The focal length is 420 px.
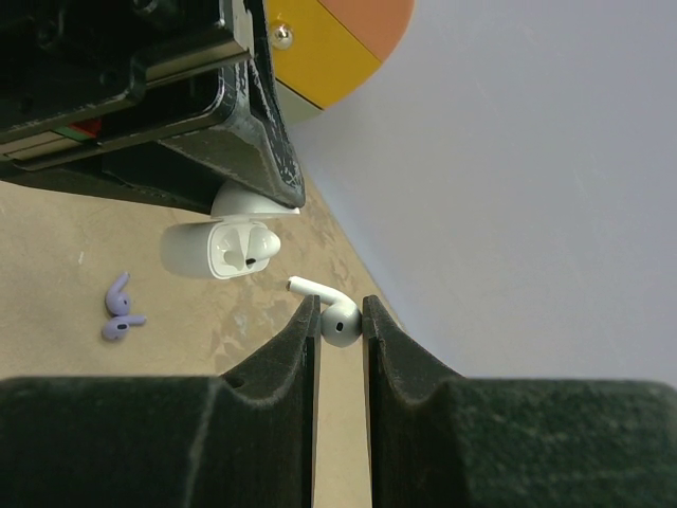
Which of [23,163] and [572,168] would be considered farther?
[572,168]

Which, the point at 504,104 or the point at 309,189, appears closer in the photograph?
the point at 504,104

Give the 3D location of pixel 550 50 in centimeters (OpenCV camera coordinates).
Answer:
(21.9, -22.4, 43.9)

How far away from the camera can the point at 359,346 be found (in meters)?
0.505

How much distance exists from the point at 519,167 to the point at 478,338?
251 millimetres

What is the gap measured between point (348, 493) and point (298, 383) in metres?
0.383

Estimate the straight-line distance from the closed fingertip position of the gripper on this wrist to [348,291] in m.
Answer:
0.384

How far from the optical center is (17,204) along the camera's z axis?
0.870 ft

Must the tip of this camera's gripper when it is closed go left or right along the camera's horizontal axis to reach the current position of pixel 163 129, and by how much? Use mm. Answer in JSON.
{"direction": "left", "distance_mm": 35}

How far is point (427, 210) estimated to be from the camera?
0.559m

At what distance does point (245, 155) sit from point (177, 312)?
0.858 feet

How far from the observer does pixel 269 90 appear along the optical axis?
0.136 meters

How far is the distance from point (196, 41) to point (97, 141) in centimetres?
3.4

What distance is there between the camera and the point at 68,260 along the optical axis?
0.910ft

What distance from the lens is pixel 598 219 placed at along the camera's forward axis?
0.487 metres

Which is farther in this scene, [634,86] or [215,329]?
[634,86]

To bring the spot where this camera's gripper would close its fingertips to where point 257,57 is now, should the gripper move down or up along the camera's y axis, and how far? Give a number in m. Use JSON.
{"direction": "up", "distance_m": 0.078}

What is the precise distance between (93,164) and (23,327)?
0.201 m

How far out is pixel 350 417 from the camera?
1.457 ft

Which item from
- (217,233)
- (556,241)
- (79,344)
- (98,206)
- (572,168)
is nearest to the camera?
(217,233)

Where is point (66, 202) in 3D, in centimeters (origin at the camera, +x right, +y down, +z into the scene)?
(-19.8, -4.0, 29.1)

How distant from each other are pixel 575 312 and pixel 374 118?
0.365m

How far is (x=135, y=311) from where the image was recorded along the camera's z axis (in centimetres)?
30.2

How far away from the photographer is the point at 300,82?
40.6 centimetres

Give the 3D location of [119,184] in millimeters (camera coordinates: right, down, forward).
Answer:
(-61, -20, 111)

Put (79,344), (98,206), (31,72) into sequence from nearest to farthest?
(31,72)
(79,344)
(98,206)

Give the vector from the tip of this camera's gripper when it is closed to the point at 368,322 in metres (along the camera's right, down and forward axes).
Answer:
(0.008, 0.001, -0.035)
